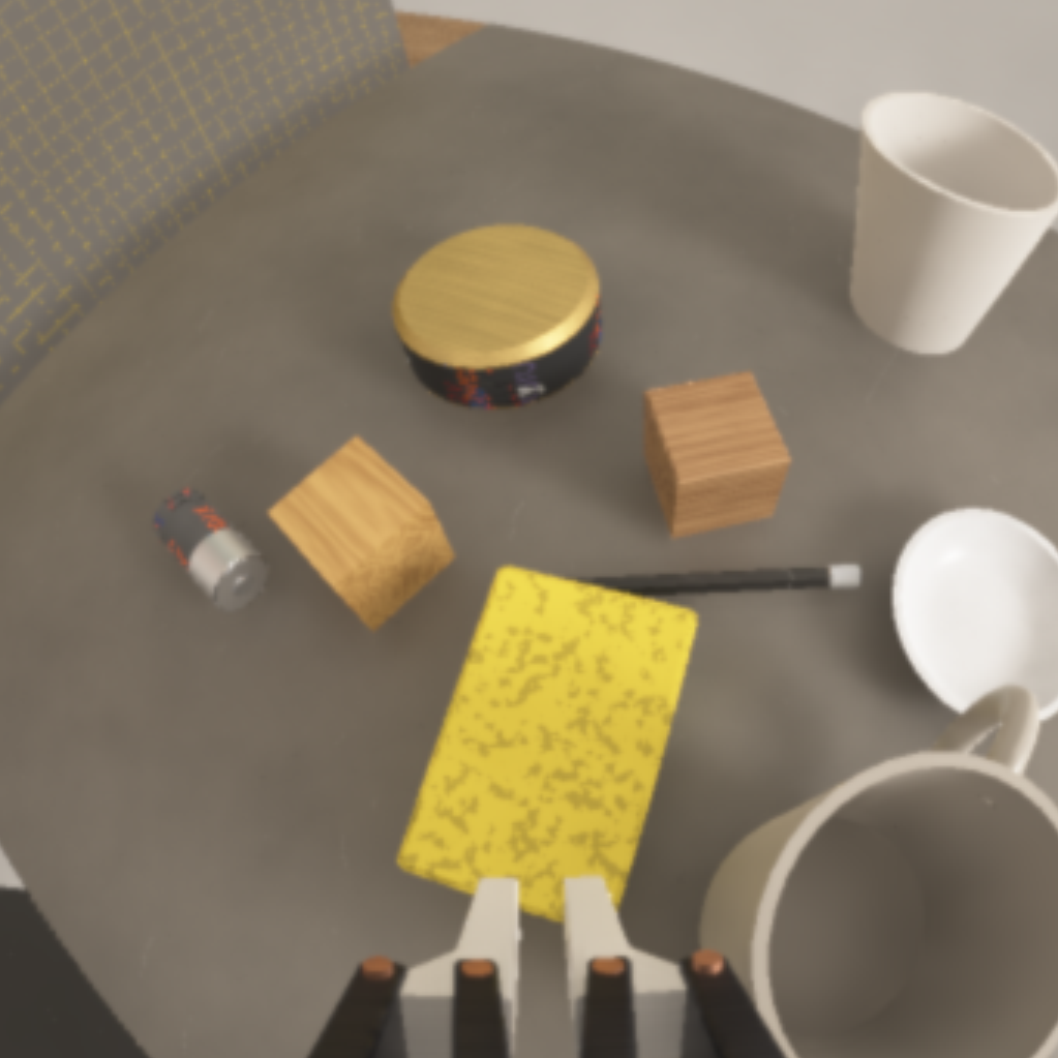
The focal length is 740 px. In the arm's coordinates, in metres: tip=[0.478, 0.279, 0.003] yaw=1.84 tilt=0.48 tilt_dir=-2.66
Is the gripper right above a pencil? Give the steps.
Pencil: at (730, 581)
Where the gripper would land: (561, 904)
Error right in the image: about 0.059 m
Error up in the image: about 0.103 m
Image right, in the arm's axes = (cos(yaw), sin(yaw)) = (cos(1.84), sin(1.84)) = (-0.266, 0.964)
Image up, in the arm's axes = (-sin(yaw), cos(yaw)) = (-0.964, -0.266)
Move = error right * image right + error up * image up = 0.059 * (-0.266, 0.964) + 0.103 * (-0.964, -0.266) = (-0.115, 0.029) m
Goal = tip + move = (0.478, 0.279) + (-0.115, 0.029) = (0.363, 0.308) m
Distance to move = sqrt((-0.115)^2 + 0.029^2) = 0.119 m
Lined up (within 0.02 m)? 0.119 >= 0.02, so no
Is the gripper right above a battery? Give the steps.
Battery: at (212, 550)
Where the gripper would land: (561, 904)
Error right in the image: about -0.126 m
Error up in the image: about 0.121 m
Image right, in the arm's axes = (cos(yaw), sin(yaw)) = (cos(1.84), sin(1.84)) = (-0.266, 0.964)
Image up, in the arm's axes = (-sin(yaw), cos(yaw)) = (-0.964, -0.266)
Move = error right * image right + error up * image up = -0.126 * (-0.266, 0.964) + 0.121 * (-0.964, -0.266) = (-0.083, -0.154) m
Goal = tip + move = (0.478, 0.279) + (-0.083, -0.154) = (0.395, 0.125) m
Distance to move = sqrt((-0.083)^2 + (-0.154)^2) = 0.175 m
Lined up (within 0.02 m)? 0.175 >= 0.02, so no
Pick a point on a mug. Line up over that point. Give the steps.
Mug: at (916, 926)
Where the gripper would land: (561, 904)
Error right in the image: about 0.111 m
Error up in the image: about -0.018 m
Image right, in the arm's axes = (cos(yaw), sin(yaw)) = (cos(1.84), sin(1.84)) = (-0.266, 0.964)
Image up, in the arm's axes = (-sin(yaw), cos(yaw)) = (-0.964, -0.266)
Move = error right * image right + error up * image up = 0.111 * (-0.266, 0.964) + (-0.018) * (-0.964, -0.266) = (-0.012, 0.112) m
Goal = tip + move = (0.478, 0.279) + (-0.012, 0.112) = (0.466, 0.391) m
Distance to move = sqrt((-0.012)^2 + 0.112^2) = 0.113 m
Already lined up (within 0.02 m)? 0.113 >= 0.02, so no
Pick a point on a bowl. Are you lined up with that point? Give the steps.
Bowl: at (991, 609)
Where the gripper would land: (561, 904)
Error right in the image: about 0.158 m
Error up in the image: about 0.088 m
Image right, in the arm's axes = (cos(yaw), sin(yaw)) = (cos(1.84), sin(1.84)) = (-0.266, 0.964)
Image up, in the arm's axes = (-sin(yaw), cos(yaw)) = (-0.964, -0.266)
Move = error right * image right + error up * image up = 0.158 * (-0.266, 0.964) + 0.088 * (-0.964, -0.266) = (-0.127, 0.129) m
Goal = tip + move = (0.478, 0.279) + (-0.127, 0.129) = (0.351, 0.408) m
Distance to move = sqrt((-0.127)^2 + 0.129^2) = 0.181 m
Lined up (within 0.02 m)? 0.181 >= 0.02, so no
